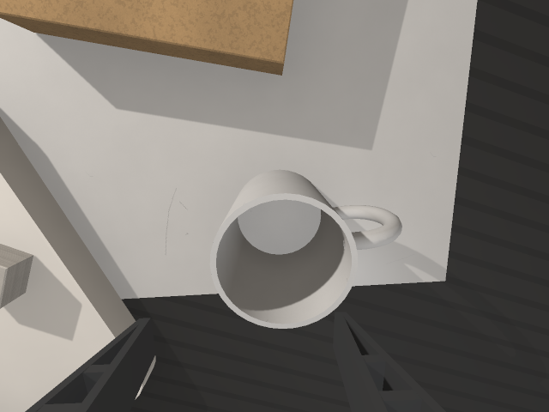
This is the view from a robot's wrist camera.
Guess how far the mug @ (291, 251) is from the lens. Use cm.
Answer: About 22.3 cm.
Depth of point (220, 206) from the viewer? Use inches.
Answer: About 8.6 in.
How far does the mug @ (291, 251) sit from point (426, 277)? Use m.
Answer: About 0.122 m.
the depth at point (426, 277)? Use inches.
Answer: About 9.3 in.
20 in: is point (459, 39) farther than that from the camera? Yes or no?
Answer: No.
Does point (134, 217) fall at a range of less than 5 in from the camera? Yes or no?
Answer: No.
